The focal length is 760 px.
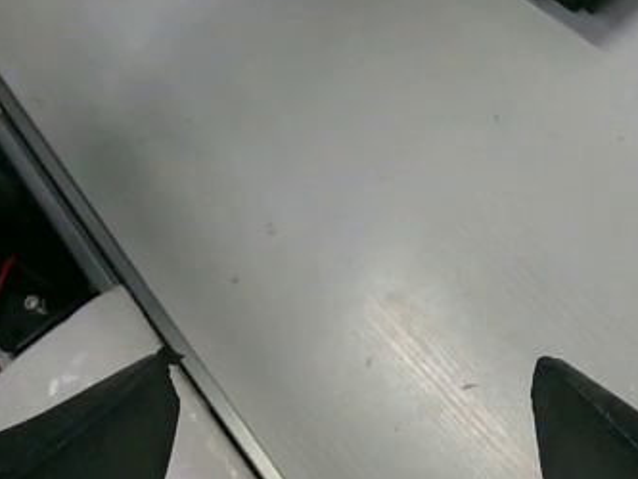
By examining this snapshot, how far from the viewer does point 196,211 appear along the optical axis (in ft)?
1.665

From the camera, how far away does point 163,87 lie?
572mm

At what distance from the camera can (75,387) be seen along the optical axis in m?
0.458

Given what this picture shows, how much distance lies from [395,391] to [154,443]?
28.4 cm

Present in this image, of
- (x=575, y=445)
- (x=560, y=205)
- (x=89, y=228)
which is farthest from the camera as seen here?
(x=89, y=228)

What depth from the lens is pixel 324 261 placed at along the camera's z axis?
1.512 feet

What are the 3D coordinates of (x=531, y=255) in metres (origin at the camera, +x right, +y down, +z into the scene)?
(0.122, 0.009, 0.423)

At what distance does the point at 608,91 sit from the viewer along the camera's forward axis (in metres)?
0.462

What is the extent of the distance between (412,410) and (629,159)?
0.196m

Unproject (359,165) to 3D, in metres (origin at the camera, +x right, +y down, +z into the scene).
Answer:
(0.027, -0.047, 0.488)

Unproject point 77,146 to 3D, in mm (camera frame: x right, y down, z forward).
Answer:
(-175, -67, 568)

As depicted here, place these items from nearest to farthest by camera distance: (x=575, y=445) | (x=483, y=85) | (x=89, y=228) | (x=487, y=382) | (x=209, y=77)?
(x=575, y=445), (x=487, y=382), (x=483, y=85), (x=89, y=228), (x=209, y=77)

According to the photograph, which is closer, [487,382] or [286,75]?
[487,382]

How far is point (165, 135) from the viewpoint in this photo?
21.55 inches

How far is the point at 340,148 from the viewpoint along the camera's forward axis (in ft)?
1.634

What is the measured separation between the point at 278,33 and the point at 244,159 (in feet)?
0.363

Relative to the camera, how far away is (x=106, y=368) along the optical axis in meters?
0.458

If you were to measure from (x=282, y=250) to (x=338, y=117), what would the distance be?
102mm

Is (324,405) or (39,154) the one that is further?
(39,154)

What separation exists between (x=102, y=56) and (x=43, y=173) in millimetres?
108

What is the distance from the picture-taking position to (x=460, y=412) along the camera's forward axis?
39.2 centimetres

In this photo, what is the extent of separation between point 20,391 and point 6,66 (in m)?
0.293

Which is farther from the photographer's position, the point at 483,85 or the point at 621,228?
the point at 483,85
